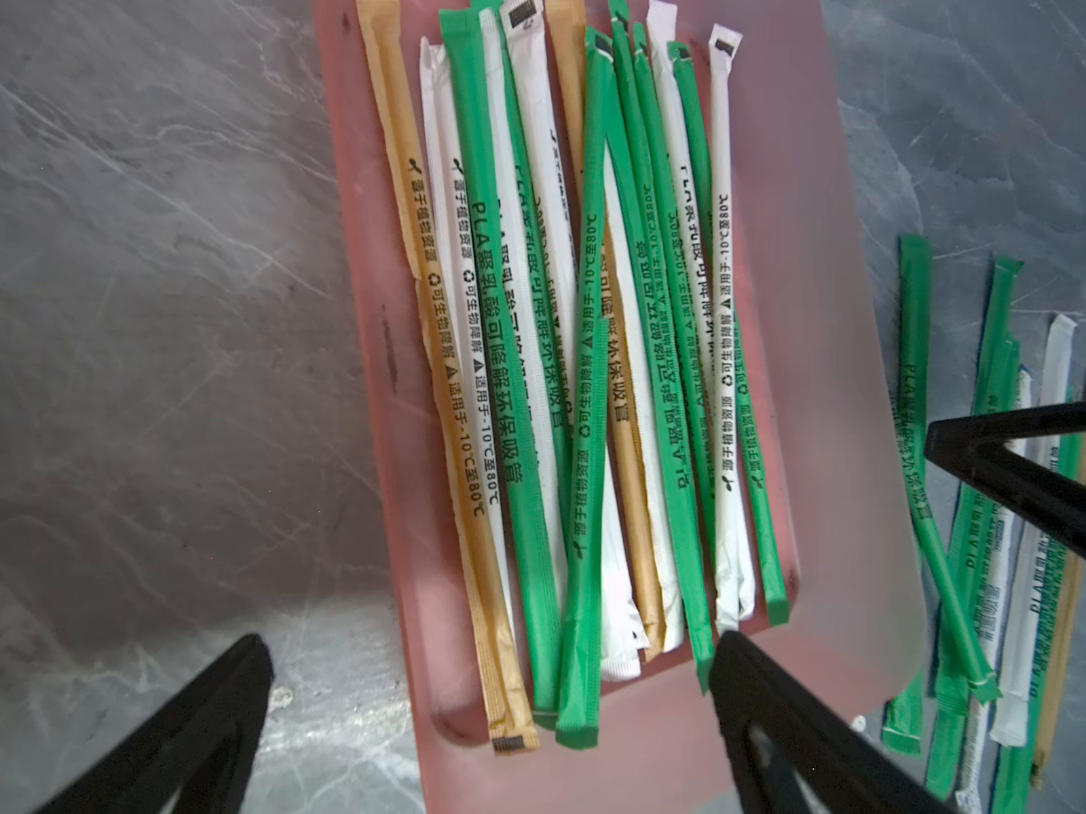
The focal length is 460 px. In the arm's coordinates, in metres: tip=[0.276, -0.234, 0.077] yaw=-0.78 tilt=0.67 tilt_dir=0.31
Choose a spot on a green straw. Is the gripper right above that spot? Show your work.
Green straw: pixel (461, 26)
Spot straight below the gripper: (436, 583)
Offset right in the image: about 0.004 m
Offset up in the image: about 0.178 m
Image right, in the arm's axes = (cos(yaw), sin(yaw)) = (cos(-0.78), sin(-0.78)) = (0.711, -0.703)
Image up, in the arm's axes = (-sin(yaw), cos(yaw)) = (0.703, 0.711)
Move = offset right * image right + offset up * image up = 0.004 * (0.711, -0.703) + 0.178 * (0.703, 0.711) = (0.128, 0.124) m
New position = tip + move = (0.276, -0.234) + (0.128, 0.124) = (0.404, -0.110) m
Length of the move = sqrt(0.128^2 + 0.124^2) = 0.178 m
Lined up (within 0.02 m)? 0.178 >= 0.02, so no
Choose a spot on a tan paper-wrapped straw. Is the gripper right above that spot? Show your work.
Tan paper-wrapped straw: pixel (510, 722)
Spot straight below the gripper: (436, 583)
Offset right in the image: about 0.021 m
Offset up in the image: about -0.038 m
Image right, in the arm's axes = (cos(yaw), sin(yaw)) = (cos(-0.78), sin(-0.78)) = (0.711, -0.703)
Image up, in the arm's axes = (-sin(yaw), cos(yaw)) = (0.703, 0.711)
Move = offset right * image right + offset up * image up = 0.021 * (0.711, -0.703) + (-0.038) * (0.703, 0.711) = (-0.012, -0.042) m
New position = tip + move = (0.276, -0.234) + (-0.012, -0.042) = (0.264, -0.276) m
Length of the move = sqrt((-0.012)^2 + (-0.042)^2) = 0.044 m
Lined up (within 0.02 m)? 0.044 >= 0.02, so no
